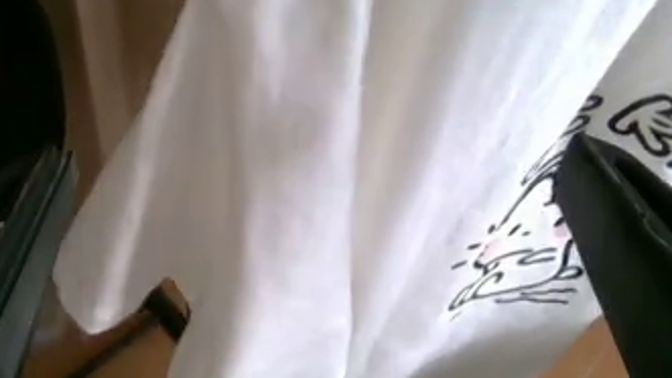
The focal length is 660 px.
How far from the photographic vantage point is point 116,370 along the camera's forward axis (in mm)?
1225

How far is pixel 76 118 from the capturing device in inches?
34.65

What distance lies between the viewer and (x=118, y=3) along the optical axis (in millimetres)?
798

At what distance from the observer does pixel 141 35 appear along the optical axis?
87.0 centimetres

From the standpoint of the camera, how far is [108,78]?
34.56 inches

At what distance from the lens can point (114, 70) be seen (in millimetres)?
879
